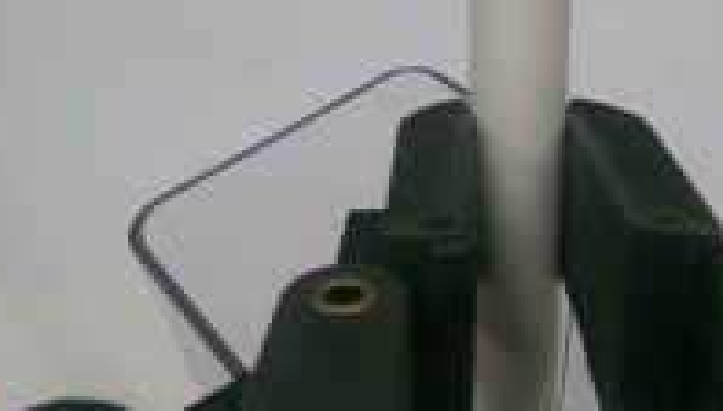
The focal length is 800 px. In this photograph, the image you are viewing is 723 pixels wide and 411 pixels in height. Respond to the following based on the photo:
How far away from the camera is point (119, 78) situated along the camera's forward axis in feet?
1.102

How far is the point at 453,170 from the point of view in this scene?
0.080 m

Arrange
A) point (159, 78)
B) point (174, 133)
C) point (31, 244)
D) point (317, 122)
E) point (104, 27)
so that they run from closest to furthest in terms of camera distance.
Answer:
1. point (317, 122)
2. point (31, 244)
3. point (174, 133)
4. point (159, 78)
5. point (104, 27)

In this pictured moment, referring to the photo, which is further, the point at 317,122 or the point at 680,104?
the point at 680,104

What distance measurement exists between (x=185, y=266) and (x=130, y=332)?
0.123 m

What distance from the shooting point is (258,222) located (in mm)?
141

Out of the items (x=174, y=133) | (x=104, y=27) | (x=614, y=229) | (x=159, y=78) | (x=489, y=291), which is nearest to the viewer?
(x=614, y=229)

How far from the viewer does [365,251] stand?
0.082m

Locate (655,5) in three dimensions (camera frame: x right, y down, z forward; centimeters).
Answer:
(13.0, -8.9, 33.7)

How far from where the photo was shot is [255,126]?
0.306 m

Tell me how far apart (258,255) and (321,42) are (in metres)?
0.214

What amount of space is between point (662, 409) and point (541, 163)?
2.9 cm

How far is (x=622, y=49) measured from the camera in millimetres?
319

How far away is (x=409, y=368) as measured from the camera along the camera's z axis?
0.203 ft

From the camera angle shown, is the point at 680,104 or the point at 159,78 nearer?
the point at 680,104

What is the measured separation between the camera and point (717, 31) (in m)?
0.319

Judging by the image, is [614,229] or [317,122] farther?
[317,122]

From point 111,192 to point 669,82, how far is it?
0.694 ft

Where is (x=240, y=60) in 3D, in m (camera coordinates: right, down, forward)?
(-0.051, -0.062, 0.338)

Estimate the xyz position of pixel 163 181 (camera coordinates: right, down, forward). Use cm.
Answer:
(-6.9, -0.9, 28.9)

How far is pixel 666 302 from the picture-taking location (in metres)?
0.071

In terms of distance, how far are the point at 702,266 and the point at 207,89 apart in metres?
0.276

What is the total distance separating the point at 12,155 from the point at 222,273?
203mm
